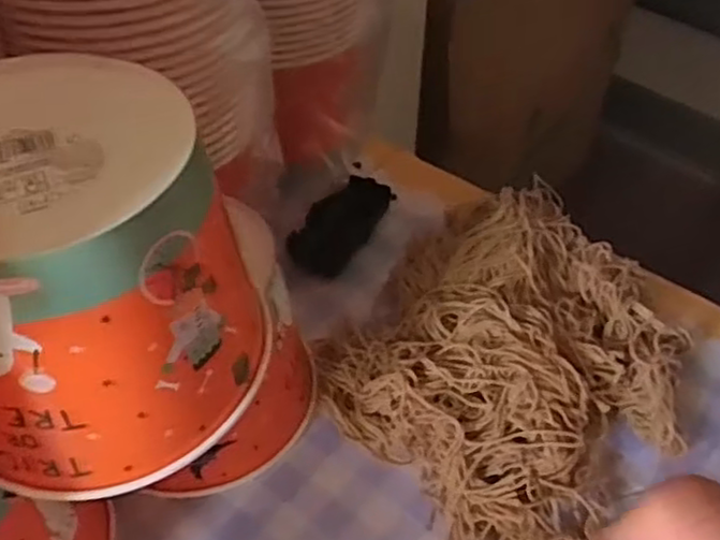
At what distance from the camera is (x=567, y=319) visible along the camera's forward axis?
516 millimetres

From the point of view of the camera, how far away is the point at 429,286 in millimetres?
545

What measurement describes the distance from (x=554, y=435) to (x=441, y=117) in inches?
30.66

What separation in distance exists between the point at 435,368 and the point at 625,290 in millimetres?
166

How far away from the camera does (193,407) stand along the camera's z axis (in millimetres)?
337

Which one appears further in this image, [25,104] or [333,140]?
[333,140]

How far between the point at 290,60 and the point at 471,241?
198 mm

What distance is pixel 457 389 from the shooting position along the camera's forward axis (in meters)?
0.472

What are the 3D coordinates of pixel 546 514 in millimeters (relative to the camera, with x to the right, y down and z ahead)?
(118, 155, 463)

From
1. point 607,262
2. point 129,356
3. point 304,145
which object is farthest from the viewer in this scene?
point 304,145

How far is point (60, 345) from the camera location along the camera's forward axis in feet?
0.925

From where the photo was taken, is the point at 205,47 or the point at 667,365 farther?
the point at 667,365

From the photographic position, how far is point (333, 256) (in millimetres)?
624

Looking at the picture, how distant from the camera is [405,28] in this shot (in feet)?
3.248

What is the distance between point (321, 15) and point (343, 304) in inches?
8.90

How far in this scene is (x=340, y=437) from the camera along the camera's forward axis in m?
0.508

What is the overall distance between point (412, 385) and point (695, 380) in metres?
0.229

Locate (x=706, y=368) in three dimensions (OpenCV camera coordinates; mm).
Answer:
(263, 75, 549)

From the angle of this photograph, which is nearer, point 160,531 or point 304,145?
point 160,531

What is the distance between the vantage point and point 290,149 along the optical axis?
2.035ft

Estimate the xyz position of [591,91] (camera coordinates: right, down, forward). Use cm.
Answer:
(50.0, -38.4, 156.9)

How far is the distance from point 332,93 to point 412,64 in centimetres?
42.3

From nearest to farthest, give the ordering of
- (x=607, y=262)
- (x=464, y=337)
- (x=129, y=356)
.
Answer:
(x=129, y=356)
(x=464, y=337)
(x=607, y=262)
